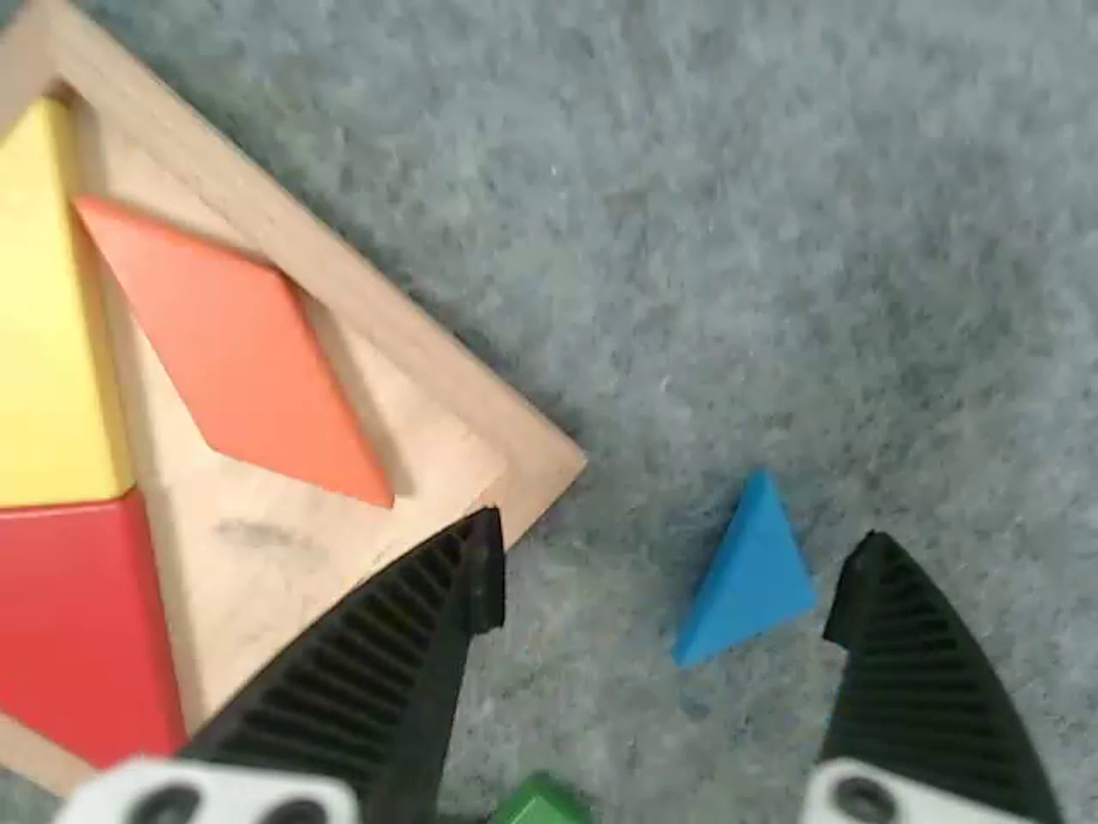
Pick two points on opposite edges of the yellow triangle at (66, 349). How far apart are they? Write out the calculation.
Real span ≈ 7.1 cm
Endpoints: (66, 107), (66, 502)
Apparent span = 502 − 107 = 395 px
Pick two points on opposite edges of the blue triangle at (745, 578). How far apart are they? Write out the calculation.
Real span ≈ 2.4 cm
Endpoints: (709, 562), (807, 607)
Apparent span = √((807 − 709)² + (607 − 562)²) = 108 px
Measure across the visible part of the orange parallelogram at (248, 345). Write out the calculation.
Real span ≈ 2.7 cm
Endpoints: (175, 388), (303, 313)
Apparent span = √((303 − 175)² + (388 − 313)²) = 148 px
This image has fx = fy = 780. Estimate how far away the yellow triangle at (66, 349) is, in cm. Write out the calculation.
Depth = focal length × real span ÷ apparent span = 780 × 7.1 ÷ 395 = 14.0 cm
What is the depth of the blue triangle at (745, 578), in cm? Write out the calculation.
Depth = focal length × real span ÷ apparent span = 780 × 2.4 ÷ 108 = 17.3 cm
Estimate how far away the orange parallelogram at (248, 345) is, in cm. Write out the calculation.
Depth = focal length × real span ÷ apparent span = 780 × 2.7 ÷ 148 = 14.2 cm
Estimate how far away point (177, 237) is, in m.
0.141
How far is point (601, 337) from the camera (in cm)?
16.4
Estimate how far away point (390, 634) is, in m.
0.098
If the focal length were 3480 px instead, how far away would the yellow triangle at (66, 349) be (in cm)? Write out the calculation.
Depth = focal length × real span ÷ apparent span = 3480 × 7.1 ÷ 395 = 62.6 cm
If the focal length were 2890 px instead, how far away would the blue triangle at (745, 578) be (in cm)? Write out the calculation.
Depth = focal length × real span ÷ apparent span = 2890 × 2.4 ÷ 108 = 64.2 cm
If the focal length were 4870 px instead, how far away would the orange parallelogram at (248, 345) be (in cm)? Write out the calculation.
Depth = focal length × real span ÷ apparent span = 4870 × 2.7 ÷ 148 = 88.8 cm
